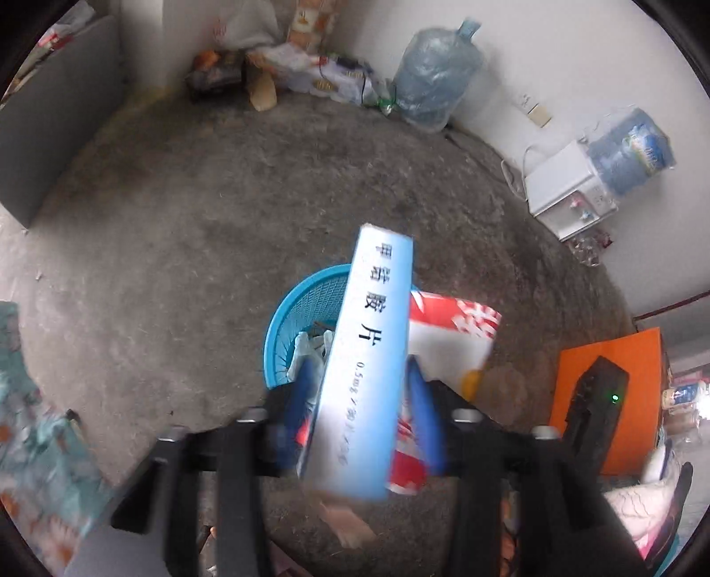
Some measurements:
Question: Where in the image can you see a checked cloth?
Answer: not in the image

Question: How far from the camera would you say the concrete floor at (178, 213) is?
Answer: roughly 50.6cm

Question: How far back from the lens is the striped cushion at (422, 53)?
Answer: not visible

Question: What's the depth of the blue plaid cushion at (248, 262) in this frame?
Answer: not in view

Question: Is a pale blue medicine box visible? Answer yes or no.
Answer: yes

